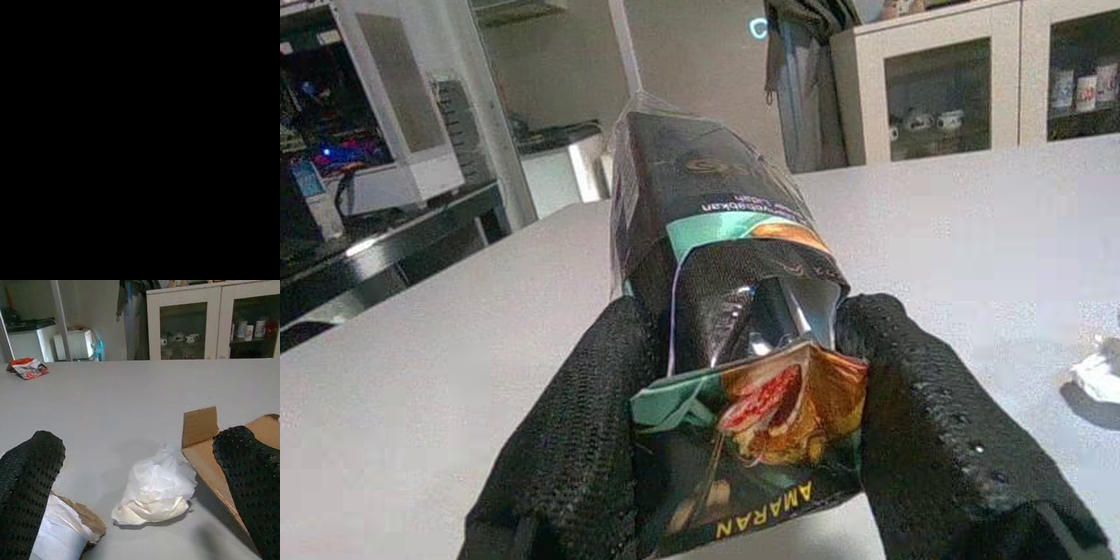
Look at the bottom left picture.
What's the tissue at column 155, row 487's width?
around 4.7 centimetres
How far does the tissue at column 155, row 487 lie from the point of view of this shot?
around 16.9 centimetres
